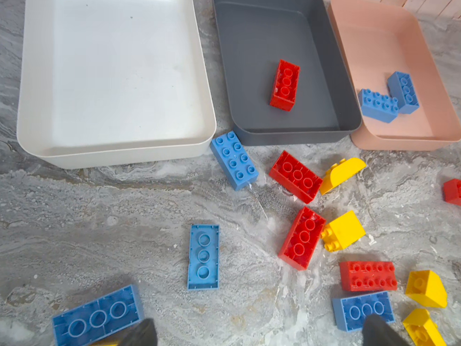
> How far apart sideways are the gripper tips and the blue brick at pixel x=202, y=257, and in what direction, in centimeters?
5.9 left
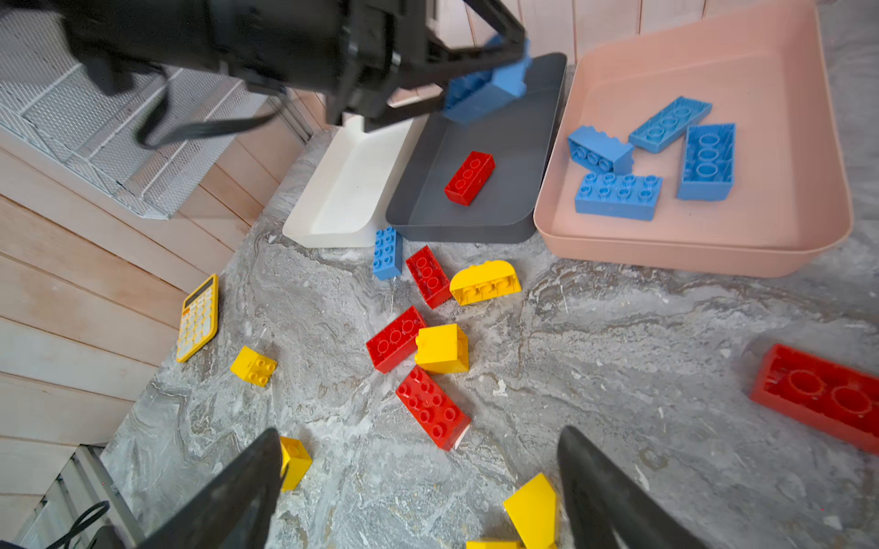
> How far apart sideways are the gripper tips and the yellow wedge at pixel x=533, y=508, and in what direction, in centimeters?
7.3 right
